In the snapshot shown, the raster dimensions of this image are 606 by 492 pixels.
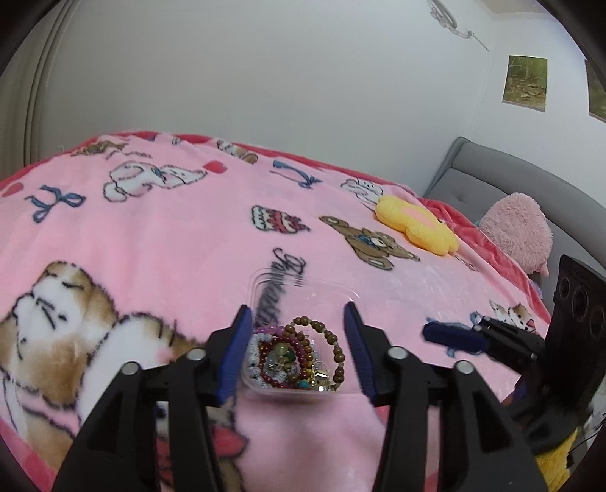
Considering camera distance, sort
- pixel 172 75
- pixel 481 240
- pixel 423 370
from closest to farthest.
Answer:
pixel 423 370, pixel 481 240, pixel 172 75

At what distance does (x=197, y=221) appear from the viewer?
34.2 cm

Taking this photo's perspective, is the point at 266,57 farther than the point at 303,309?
Yes

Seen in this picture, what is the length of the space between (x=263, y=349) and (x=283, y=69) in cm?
128.8

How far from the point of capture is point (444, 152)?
1304mm

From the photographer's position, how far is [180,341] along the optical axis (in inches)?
6.95

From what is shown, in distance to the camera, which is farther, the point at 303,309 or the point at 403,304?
the point at 403,304

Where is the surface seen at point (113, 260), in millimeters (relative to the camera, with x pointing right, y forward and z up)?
(-219, 208, -8)

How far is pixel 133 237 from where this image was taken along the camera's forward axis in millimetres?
253

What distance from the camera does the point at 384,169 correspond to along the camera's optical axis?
1333mm

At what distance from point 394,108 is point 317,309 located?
1.370 m

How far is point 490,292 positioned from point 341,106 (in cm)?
114.8

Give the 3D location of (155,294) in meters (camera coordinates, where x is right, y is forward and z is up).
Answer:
(-0.147, 0.202, -0.041)

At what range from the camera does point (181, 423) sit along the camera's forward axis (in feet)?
0.143

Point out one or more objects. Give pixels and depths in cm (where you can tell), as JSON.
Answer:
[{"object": "grey headboard", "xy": [472, 167], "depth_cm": 112.3}, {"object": "yellow flower cushion", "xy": [416, 226], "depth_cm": 60.6}, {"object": "pink cartoon blanket", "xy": [189, 226], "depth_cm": 32.2}, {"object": "pink plush toy", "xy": [518, 230]}, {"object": "clear plastic box", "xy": [303, 295]}]

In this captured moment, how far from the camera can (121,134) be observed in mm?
754

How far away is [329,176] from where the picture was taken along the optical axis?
35.98 inches

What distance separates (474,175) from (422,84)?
26.15 inches
